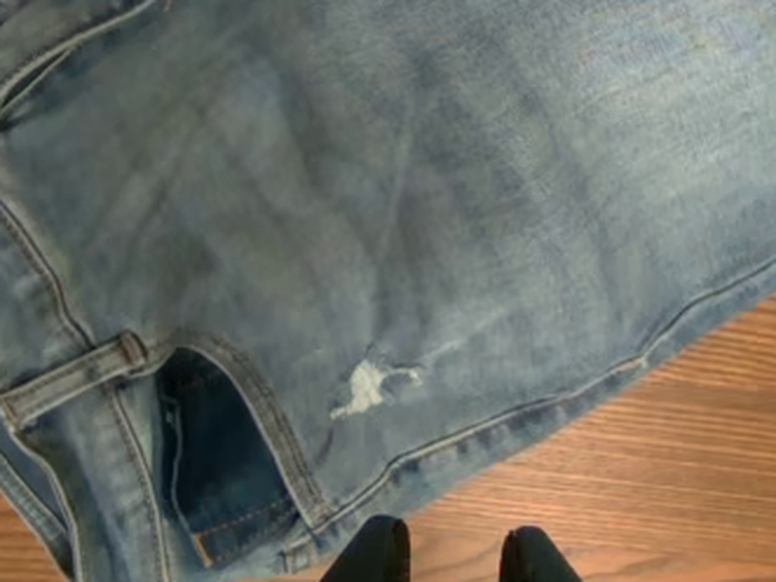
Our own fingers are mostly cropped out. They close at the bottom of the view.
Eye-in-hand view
[INFO] fingertip plane to the jeans at 261,165: 196 mm
[INFO] the jeans at 261,165 horizontal offset from tool tip: Left by 71 mm
